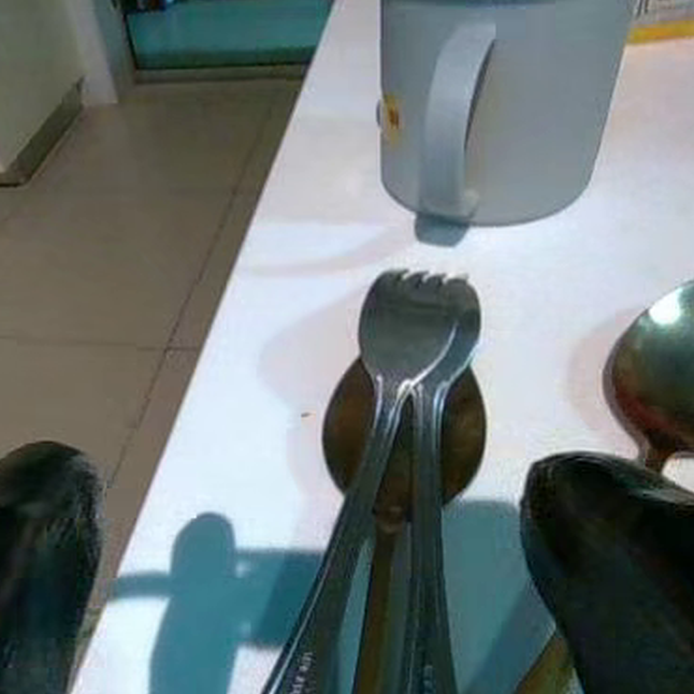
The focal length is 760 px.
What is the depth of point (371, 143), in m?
0.327
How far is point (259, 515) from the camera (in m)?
0.202
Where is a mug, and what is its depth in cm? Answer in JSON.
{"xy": [500, 68], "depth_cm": 21.9}
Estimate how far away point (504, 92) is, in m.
0.224
